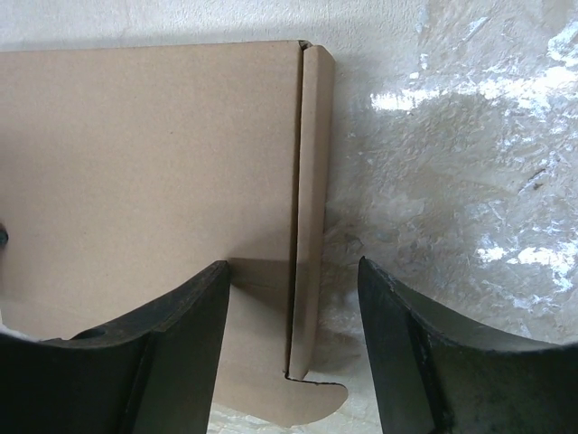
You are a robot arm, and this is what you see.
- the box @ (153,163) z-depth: 149 mm
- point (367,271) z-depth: 130 mm
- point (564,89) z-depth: 119 mm
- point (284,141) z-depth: 127 mm
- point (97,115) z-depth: 154 mm
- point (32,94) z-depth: 166 mm
